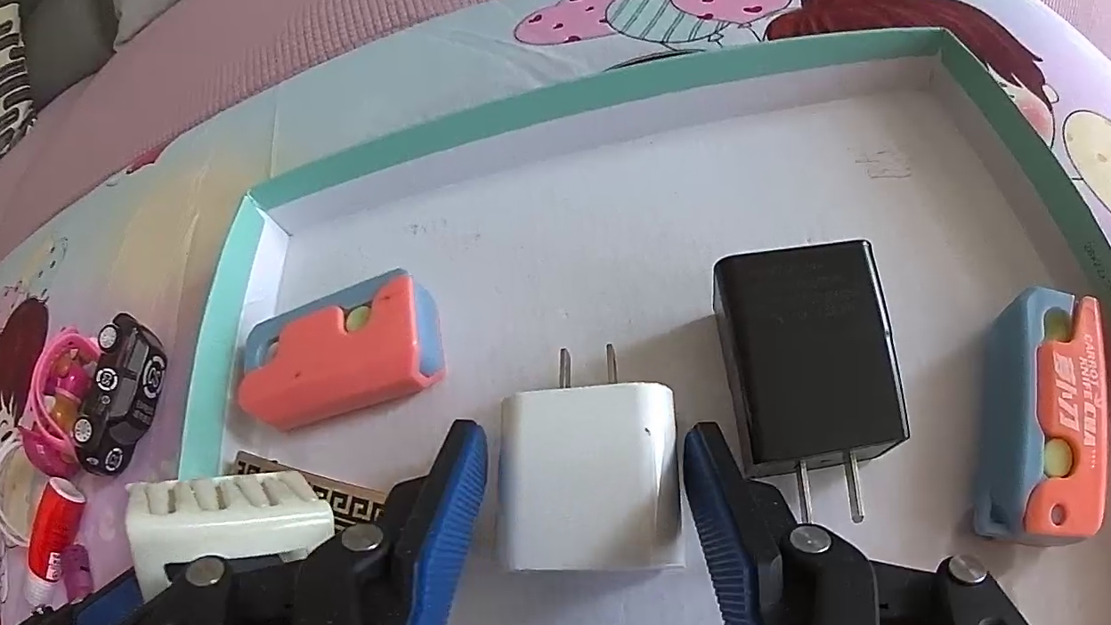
the white charger seen at x=590, y=478 how wide
(Unit: centimeters) Answer in a sentence. The width of the white charger seen at x=590, y=478 is 3.9cm.
Depth reading at the black charger seen at x=806, y=353 in centimeters? Answer in a sentence. The black charger seen at x=806, y=353 has a depth from the camera of 11.4cm.
Tell me the distance between the camera and the white charger seen at x=590, y=478. (Unit: centimeters) Answer in a sentence. In camera coordinates, the white charger seen at x=590, y=478 has a depth of 11.0cm.
